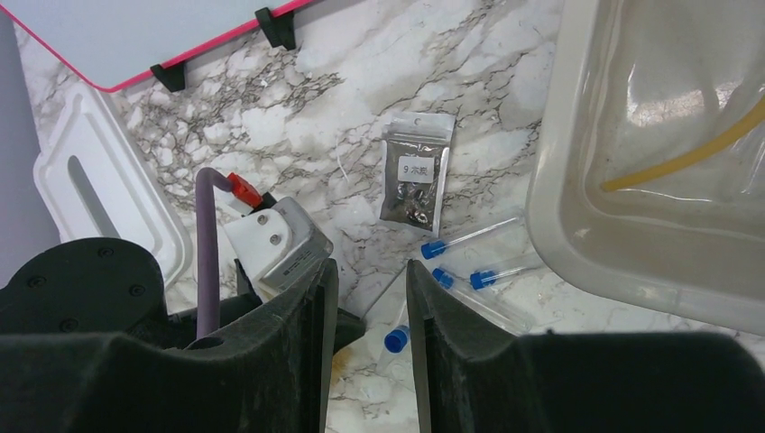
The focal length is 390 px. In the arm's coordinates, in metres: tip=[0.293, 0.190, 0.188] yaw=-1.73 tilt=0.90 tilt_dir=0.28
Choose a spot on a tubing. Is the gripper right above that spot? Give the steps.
Tubing: at (657, 173)
Where the gripper would land: (485, 225)
Error right in the image ≈ 0.110 m
Error up in the image ≈ 0.037 m
Image right, in the arm's axes = (cos(yaw), sin(yaw)) = (cos(-1.73), sin(-1.73)) = (-0.159, -0.987)
Image up, in the arm's axes = (-sin(yaw), cos(yaw)) = (0.987, -0.159)
Move = error right × image right + error up × image up = 0.110 × (-0.159, -0.987) + 0.037 × (0.987, -0.159) = (0.019, -0.114) m
New position = tip + move = (0.293, 0.190) + (0.019, -0.114) = (0.312, 0.076) m
Length of the move = √(0.019² + (-0.114)²) = 0.116 m
Lined up (within 0.02 m)? 0.116 ≥ 0.02, so no
